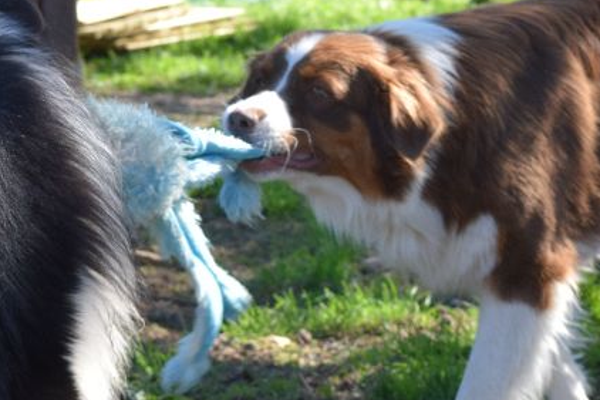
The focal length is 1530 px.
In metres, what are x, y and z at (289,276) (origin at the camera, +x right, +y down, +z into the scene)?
(-0.04, 0.26, 5.26)

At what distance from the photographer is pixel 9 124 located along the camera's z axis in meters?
3.29

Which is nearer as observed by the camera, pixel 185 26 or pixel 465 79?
pixel 465 79

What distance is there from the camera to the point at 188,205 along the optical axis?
4298mm

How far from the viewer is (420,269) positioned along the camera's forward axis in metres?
4.00

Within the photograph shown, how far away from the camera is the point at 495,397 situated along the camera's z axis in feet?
12.9

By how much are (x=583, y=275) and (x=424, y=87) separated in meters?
0.98

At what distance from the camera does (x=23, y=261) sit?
3264mm

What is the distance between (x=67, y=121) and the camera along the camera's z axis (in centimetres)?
345

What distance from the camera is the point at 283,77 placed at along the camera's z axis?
12.6 feet

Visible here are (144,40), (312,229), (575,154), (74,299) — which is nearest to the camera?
(74,299)

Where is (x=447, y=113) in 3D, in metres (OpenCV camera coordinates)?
(0.37, -0.22, 3.84)

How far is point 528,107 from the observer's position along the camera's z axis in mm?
3989

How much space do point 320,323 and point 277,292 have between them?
0.36m

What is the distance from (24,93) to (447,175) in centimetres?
111

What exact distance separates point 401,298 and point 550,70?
1.26 m

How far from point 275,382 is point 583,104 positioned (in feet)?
3.98

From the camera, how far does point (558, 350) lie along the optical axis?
4.02 m

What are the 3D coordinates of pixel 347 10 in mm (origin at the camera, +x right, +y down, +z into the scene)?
(298, -1184, 9551)

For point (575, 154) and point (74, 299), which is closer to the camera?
point (74, 299)

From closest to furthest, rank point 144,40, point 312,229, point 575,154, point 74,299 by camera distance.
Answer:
point 74,299 → point 575,154 → point 312,229 → point 144,40

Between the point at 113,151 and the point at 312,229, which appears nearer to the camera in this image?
the point at 113,151

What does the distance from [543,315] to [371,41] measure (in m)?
0.82
